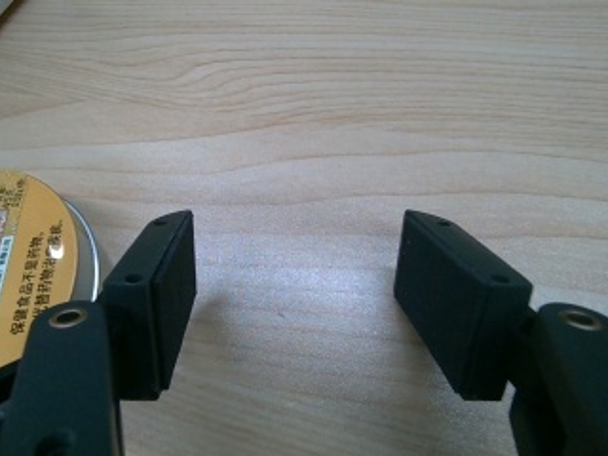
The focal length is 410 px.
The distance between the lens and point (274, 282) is 114 mm.
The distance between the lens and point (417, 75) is 154 mm.
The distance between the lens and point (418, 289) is 88 mm.
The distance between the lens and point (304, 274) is 115 mm.
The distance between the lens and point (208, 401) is 98 mm.
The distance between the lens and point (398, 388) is 101 mm.
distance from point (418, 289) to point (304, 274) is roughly 36 mm
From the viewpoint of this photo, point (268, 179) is 132 mm away.
